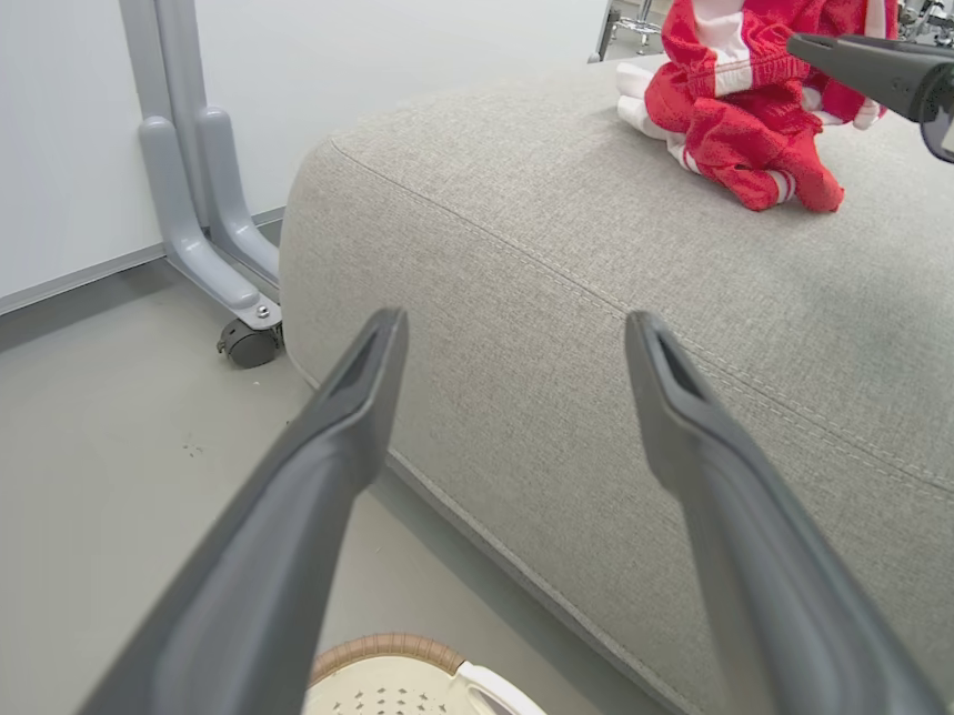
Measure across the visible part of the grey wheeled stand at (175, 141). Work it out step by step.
True size: about 10.2 cm
Endpoints: (142, 151), (230, 126)
Apparent size = sqrt((230 - 142)^2 + (151 - 126)^2) = 91 px
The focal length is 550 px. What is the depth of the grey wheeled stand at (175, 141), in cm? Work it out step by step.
Depth = focal length * true size / apparent size = 550 * 10.2 / 91 = 61.6 cm
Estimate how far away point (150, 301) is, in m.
0.703
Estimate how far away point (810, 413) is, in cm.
25.7
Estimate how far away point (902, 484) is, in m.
0.239
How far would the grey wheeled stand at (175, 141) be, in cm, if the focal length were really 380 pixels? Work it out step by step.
Depth = focal length * true size / apparent size = 380 * 10.2 / 91 = 42.6 cm
